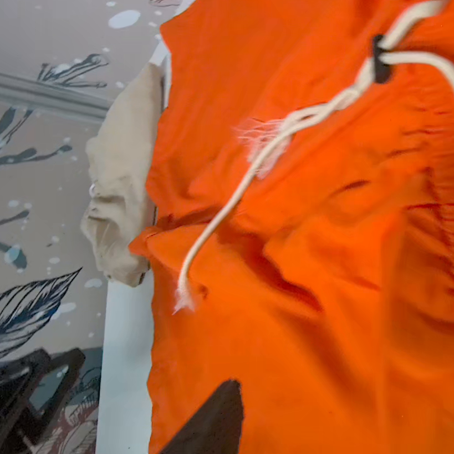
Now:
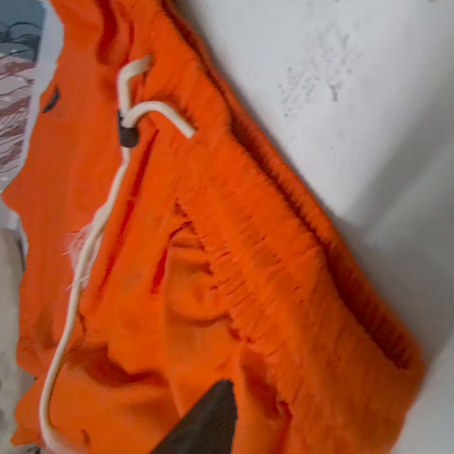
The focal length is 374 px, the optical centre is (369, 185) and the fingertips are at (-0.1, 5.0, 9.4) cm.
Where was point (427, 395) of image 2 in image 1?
out of view
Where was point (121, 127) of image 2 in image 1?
[377, 58]
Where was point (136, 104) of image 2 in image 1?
[411, 46]
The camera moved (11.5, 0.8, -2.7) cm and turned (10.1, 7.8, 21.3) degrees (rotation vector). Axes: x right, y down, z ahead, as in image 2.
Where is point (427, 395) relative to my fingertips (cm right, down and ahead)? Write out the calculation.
Match in image 1: out of view, so can't triangulate
Depth ~ 11.4 cm
Right of the camera ~ 1.7 cm
Down from the camera ~ 6.0 cm
Offset = (right, down, depth) - fingertips = (1.7, 6.0, 11.4) - (-0.1, 5.0, 9.4) = (1.8, 1.0, 2.0) cm
Would the fingertips close on that exact spot? maybe
